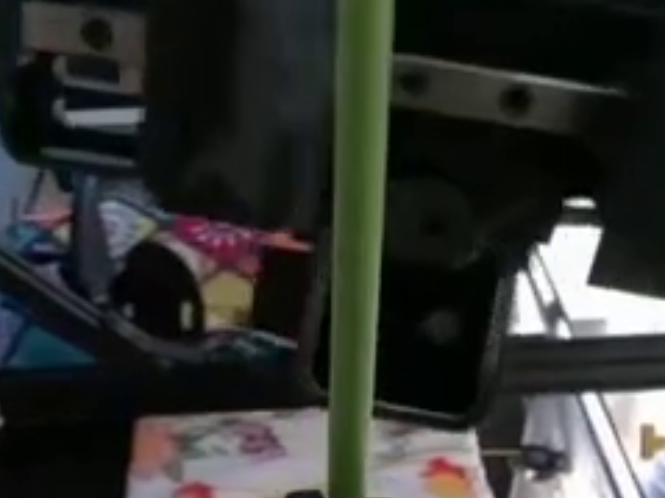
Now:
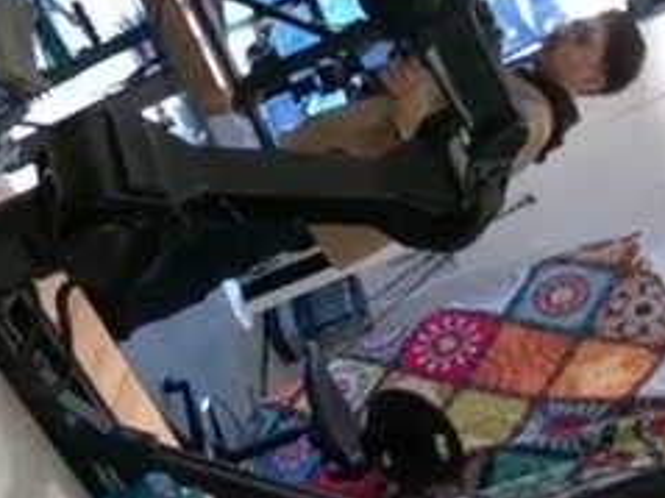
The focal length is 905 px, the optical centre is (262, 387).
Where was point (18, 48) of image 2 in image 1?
out of view
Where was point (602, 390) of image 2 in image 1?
hidden
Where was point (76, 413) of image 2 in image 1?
out of view
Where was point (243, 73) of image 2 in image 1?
out of view
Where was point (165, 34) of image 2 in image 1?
out of view
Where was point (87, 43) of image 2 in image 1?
out of view
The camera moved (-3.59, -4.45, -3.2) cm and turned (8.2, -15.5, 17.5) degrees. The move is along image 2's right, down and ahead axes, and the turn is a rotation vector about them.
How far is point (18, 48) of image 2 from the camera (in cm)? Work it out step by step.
In image 1: out of view, so can't triangulate
Depth by eye ≈ 203.8 cm
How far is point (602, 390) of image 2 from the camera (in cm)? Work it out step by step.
In image 1: hidden, so can't triangulate
Depth by eye ≈ 302.5 cm
